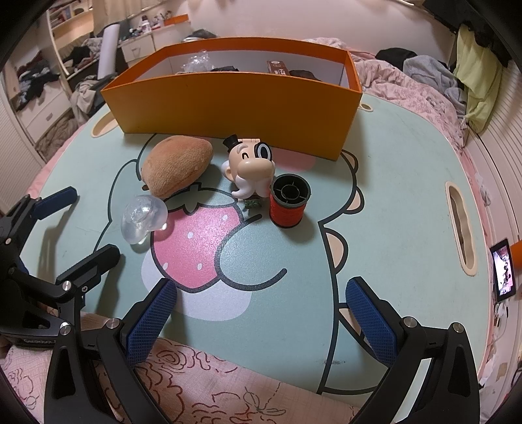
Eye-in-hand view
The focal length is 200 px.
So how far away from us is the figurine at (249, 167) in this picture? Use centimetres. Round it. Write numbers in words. Eleven centimetres.
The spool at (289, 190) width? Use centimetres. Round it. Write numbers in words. Two centimetres.
